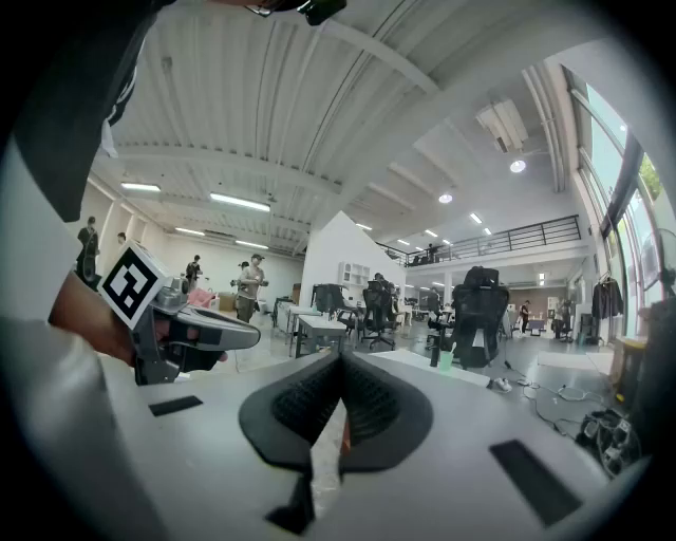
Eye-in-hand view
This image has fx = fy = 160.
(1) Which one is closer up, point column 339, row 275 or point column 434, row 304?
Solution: Point column 434, row 304.
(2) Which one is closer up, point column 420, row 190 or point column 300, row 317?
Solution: Point column 300, row 317.
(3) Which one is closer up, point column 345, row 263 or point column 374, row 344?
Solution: Point column 374, row 344.
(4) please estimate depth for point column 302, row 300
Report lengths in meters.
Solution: 3.7 meters.
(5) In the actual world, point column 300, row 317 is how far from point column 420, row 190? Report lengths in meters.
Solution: 7.2 meters.
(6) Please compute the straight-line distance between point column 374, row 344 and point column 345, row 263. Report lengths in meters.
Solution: 2.7 meters.
